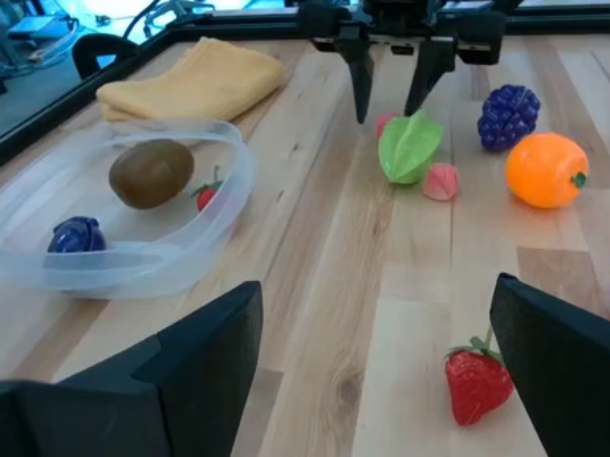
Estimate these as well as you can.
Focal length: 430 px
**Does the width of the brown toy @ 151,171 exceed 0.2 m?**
Nope

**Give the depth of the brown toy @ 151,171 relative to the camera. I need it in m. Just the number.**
0.321

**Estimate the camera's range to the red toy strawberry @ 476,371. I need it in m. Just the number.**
0.197

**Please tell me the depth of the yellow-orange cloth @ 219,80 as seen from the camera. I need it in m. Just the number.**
0.490

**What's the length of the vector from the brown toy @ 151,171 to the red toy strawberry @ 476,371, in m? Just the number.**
0.260

